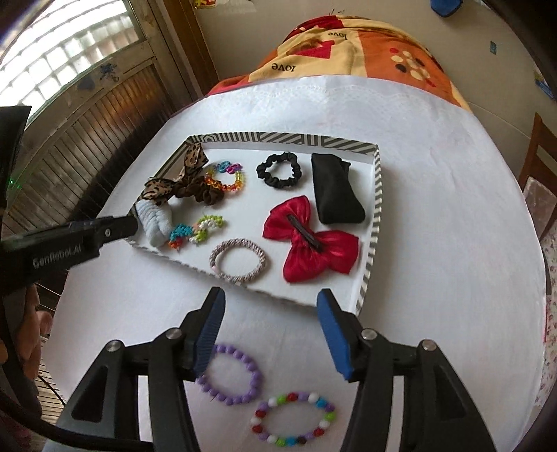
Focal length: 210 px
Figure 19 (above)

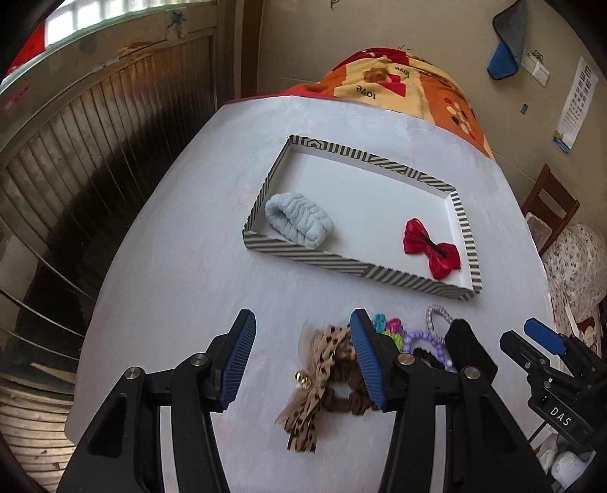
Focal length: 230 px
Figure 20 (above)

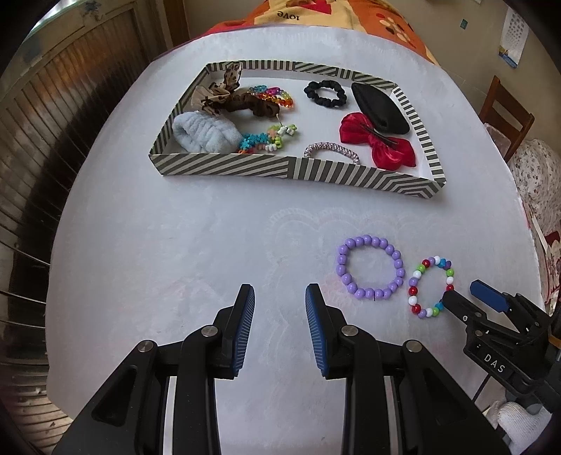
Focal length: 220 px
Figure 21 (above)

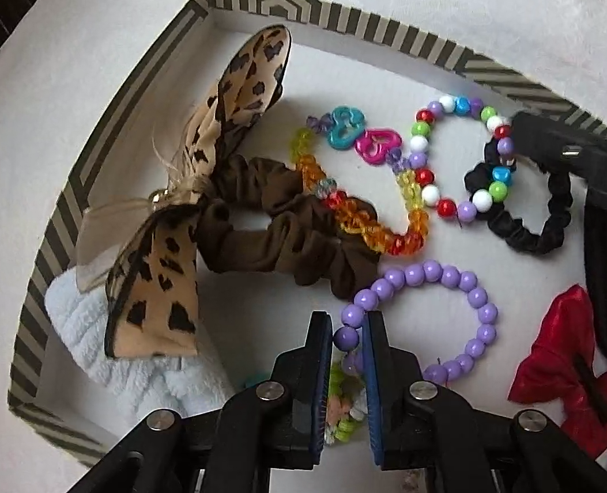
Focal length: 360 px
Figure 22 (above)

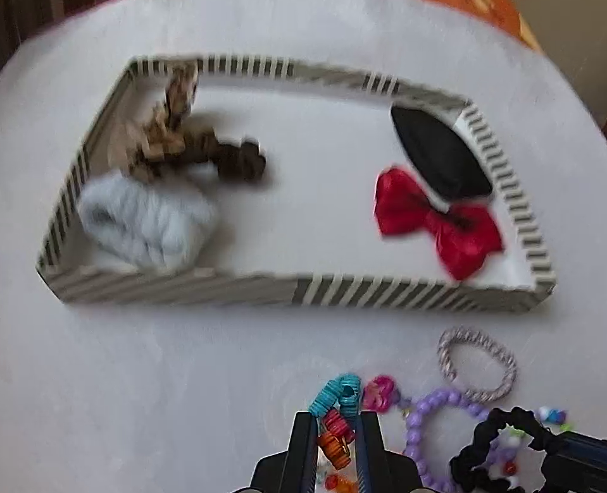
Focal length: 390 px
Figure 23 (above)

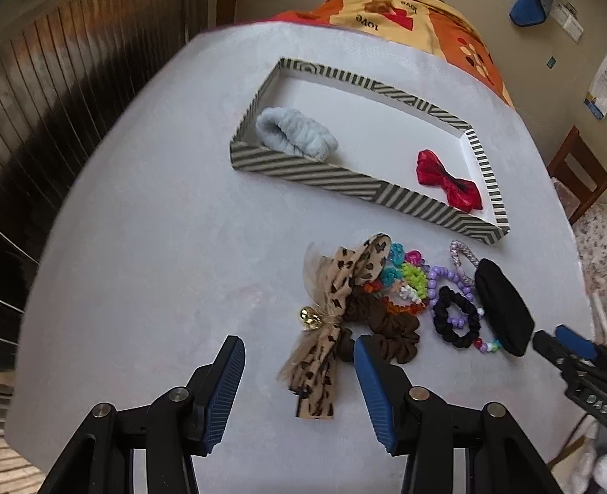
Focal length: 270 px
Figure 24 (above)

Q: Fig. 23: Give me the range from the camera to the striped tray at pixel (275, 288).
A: About 207 mm
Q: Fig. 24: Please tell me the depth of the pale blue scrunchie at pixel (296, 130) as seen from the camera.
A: About 254 mm
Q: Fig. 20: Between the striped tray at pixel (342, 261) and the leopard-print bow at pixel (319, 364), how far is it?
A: About 114 mm
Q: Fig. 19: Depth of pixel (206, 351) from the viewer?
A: About 80 mm
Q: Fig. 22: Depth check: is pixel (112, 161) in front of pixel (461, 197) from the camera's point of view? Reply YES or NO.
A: YES
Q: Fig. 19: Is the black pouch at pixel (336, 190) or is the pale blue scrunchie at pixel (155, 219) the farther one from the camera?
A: The pale blue scrunchie
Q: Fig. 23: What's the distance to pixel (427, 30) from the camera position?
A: About 419 mm
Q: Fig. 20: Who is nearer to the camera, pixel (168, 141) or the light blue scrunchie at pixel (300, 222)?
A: The light blue scrunchie at pixel (300, 222)
